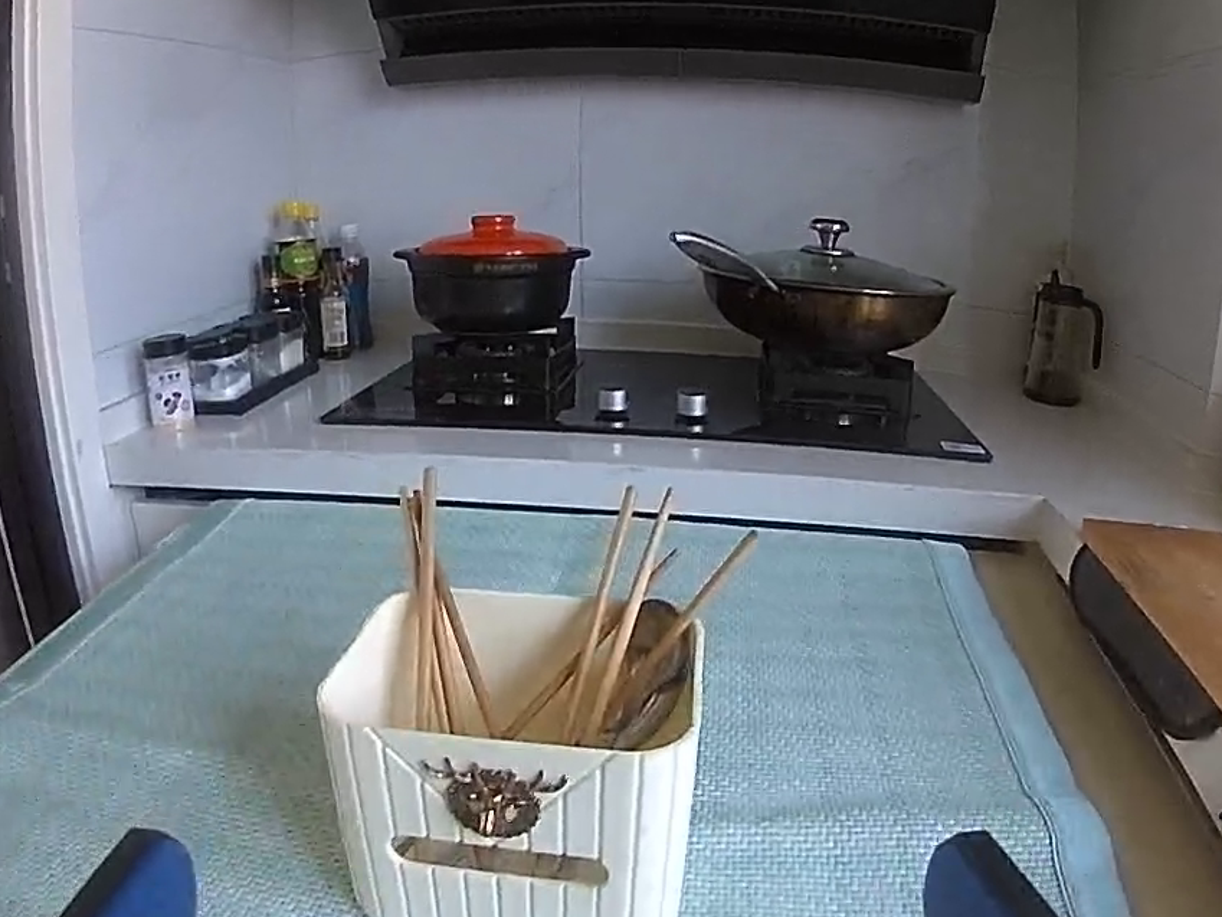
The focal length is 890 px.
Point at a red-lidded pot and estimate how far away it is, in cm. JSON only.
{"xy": [492, 275], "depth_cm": 102.8}
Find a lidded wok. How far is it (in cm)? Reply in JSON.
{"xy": [824, 297], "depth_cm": 90.5}
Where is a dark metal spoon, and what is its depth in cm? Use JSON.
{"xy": [658, 657], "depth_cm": 42.6}
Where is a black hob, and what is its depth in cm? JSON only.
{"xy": [658, 405], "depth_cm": 102.3}
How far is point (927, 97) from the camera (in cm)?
105.5
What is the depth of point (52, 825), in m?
0.454
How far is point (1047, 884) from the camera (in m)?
0.404
